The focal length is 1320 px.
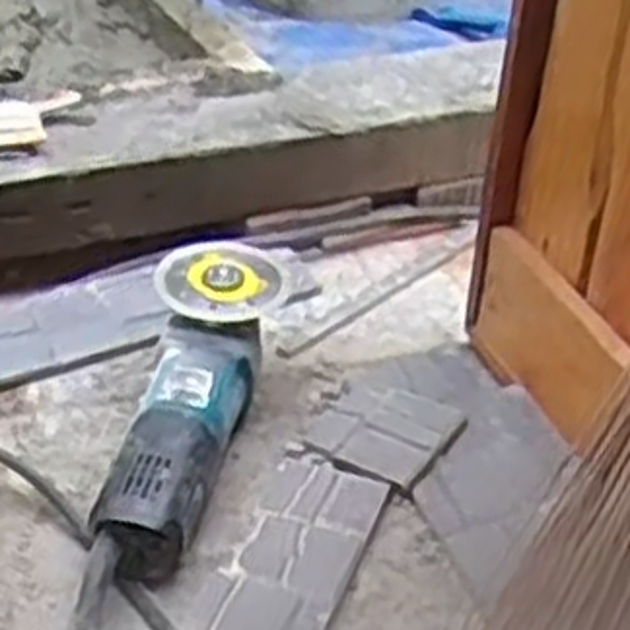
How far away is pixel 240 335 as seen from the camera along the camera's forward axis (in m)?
0.924

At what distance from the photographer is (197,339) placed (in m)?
0.910

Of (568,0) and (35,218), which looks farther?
(35,218)

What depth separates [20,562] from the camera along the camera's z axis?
81.6 cm

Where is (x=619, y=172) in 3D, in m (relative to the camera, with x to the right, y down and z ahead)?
(0.199, -0.094, 0.873)

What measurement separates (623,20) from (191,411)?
0.369 meters

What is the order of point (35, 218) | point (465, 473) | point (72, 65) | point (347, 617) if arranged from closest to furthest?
point (347, 617), point (465, 473), point (35, 218), point (72, 65)

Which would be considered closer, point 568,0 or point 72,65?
point 568,0

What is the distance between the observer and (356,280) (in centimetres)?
113.2

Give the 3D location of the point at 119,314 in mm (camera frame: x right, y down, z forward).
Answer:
(-152, -1, 1019)

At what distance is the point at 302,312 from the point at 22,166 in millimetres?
256

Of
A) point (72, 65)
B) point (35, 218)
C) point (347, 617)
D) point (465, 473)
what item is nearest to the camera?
point (347, 617)

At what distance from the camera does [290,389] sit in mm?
995

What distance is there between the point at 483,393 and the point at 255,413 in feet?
0.547

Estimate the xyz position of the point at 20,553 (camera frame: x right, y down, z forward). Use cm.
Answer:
(-18.5, 15.0, 82.3)

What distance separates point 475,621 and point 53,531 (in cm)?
26.8

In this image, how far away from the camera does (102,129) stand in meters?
1.091

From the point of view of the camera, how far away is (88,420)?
0.940 m

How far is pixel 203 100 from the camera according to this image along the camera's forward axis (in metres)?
1.148

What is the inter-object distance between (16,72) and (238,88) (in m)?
0.248

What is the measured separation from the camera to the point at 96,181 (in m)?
1.024

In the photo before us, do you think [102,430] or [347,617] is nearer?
[347,617]

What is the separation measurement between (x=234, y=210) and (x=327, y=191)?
90 millimetres
